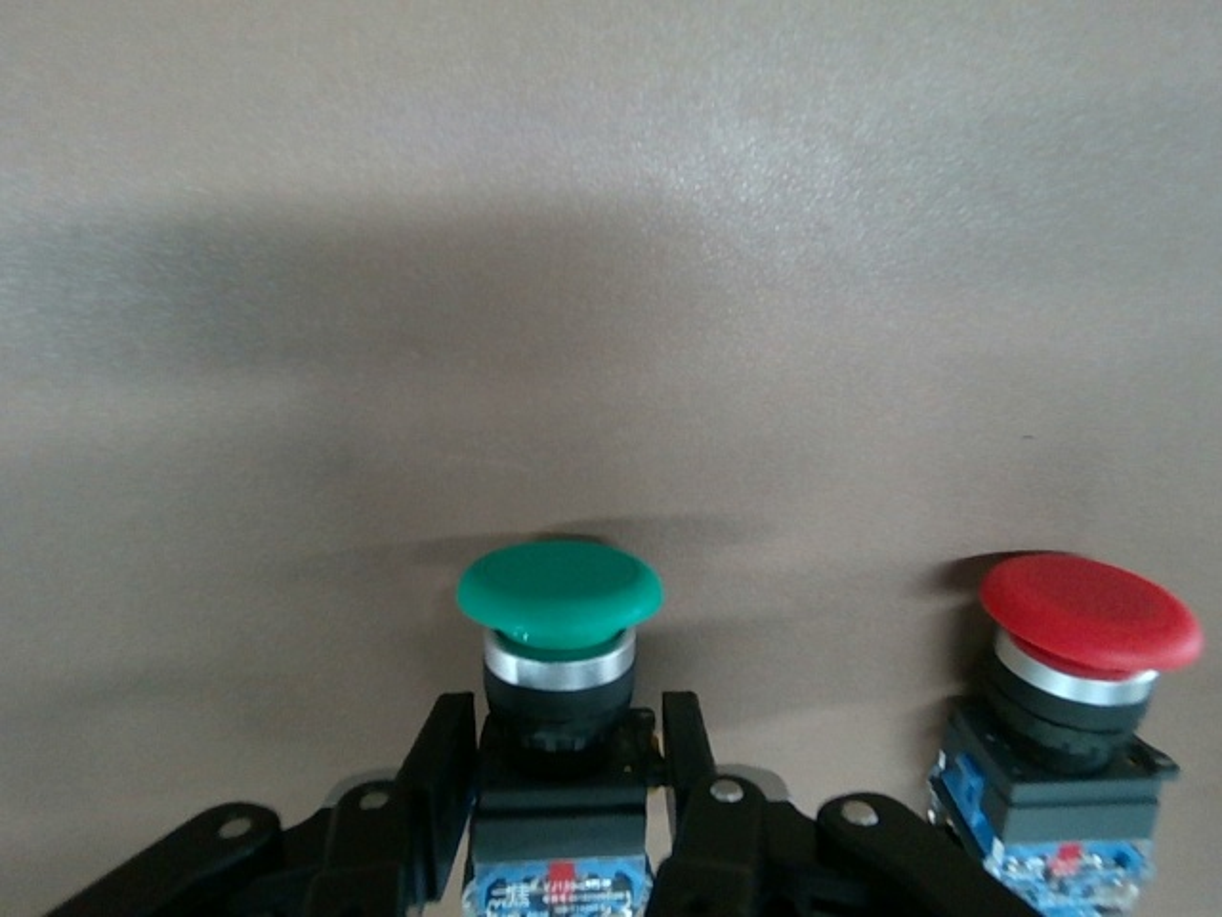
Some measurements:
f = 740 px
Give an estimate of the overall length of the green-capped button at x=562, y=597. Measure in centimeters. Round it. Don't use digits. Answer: Four centimetres
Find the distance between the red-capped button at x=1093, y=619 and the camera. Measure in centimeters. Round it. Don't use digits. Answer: Fourteen centimetres
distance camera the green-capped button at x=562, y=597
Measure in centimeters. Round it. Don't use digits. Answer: Thirteen centimetres
